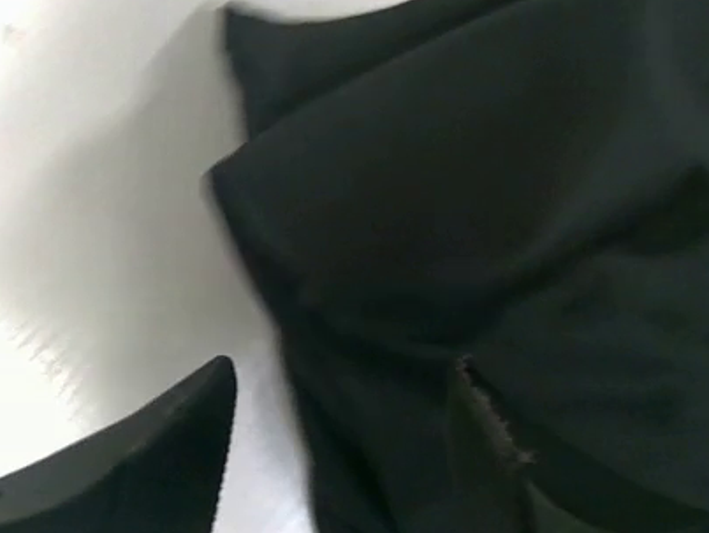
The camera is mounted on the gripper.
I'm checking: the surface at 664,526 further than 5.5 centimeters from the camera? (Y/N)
N
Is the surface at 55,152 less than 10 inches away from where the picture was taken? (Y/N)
Y
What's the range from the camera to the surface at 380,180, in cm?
17.0
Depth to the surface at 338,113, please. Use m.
0.168
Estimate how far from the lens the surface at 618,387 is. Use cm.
19.3
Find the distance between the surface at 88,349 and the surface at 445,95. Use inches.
4.3
